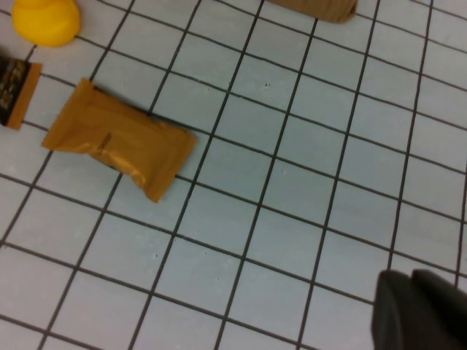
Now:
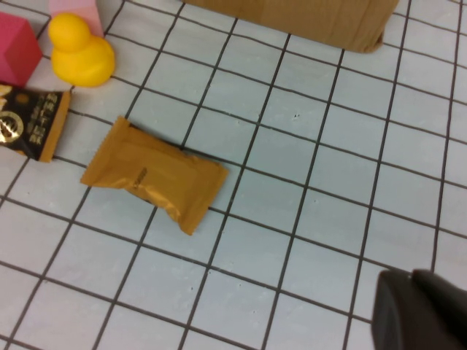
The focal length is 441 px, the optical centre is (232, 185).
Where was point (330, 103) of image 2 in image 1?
[302, 74]
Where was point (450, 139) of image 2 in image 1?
[417, 113]
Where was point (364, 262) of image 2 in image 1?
[328, 232]
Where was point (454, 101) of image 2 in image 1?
[423, 76]
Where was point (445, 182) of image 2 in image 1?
[410, 155]
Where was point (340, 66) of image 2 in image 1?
[313, 36]
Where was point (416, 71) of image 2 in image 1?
[387, 43]
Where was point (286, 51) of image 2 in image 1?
[259, 17]
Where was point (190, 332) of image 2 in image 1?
[153, 298]
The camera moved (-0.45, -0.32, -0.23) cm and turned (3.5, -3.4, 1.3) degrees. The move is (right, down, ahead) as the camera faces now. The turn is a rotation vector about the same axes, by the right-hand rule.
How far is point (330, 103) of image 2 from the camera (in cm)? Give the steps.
Same point in image 1: (302, 74)
Lens distortion: small
Without the rotation = (302, 74) rotated by (-3.5, 3.4, -1.3) degrees = (326, 99)
Disparity in x = 326 - 330 = -4 px, too small to triangulate
Depth ~ 36.0 cm
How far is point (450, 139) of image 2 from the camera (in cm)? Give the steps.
Same point in image 1: (417, 113)
Lens distortion: small
Without the rotation = (417, 113) rotated by (-3.5, 3.4, -1.3) degrees = (445, 134)
Disparity in x = 445 - 450 = -5 px, too small to triangulate
Depth ~ 35.4 cm
